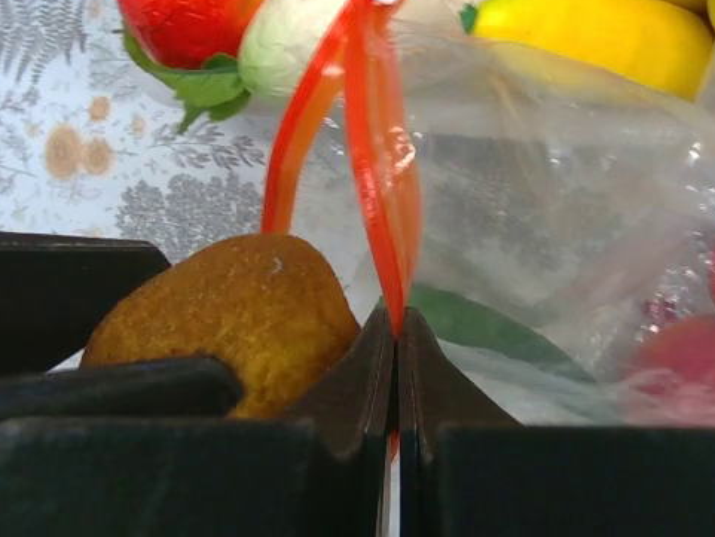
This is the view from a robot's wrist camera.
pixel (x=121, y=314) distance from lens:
12.6 cm.
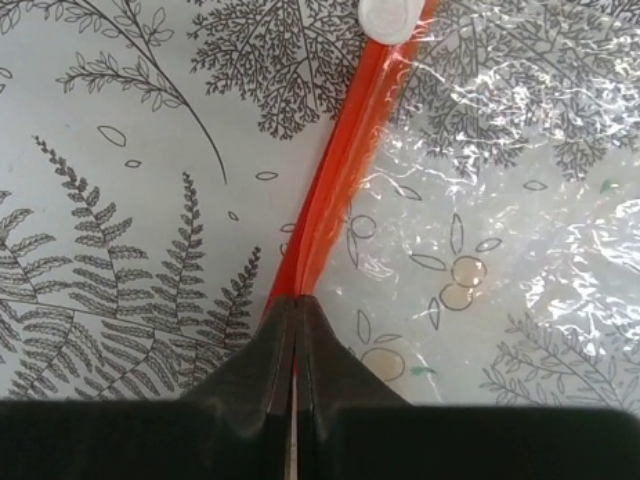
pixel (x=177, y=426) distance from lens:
3.3 cm.
